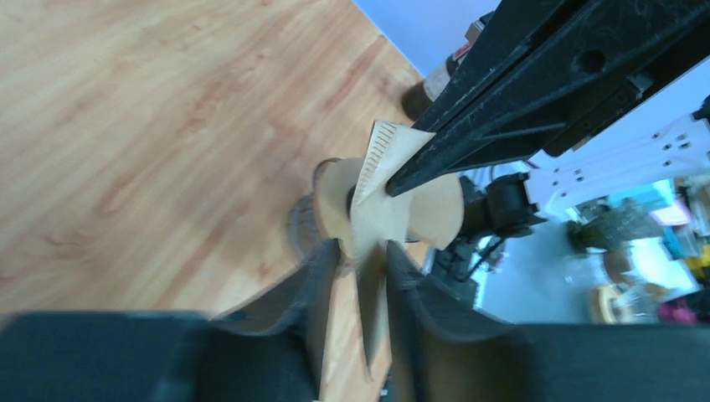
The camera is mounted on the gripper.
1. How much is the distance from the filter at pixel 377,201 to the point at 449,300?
That's roughly 61 mm.
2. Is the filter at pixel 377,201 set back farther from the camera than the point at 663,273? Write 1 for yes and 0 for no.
0
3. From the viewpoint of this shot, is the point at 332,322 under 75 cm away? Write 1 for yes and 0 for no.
1
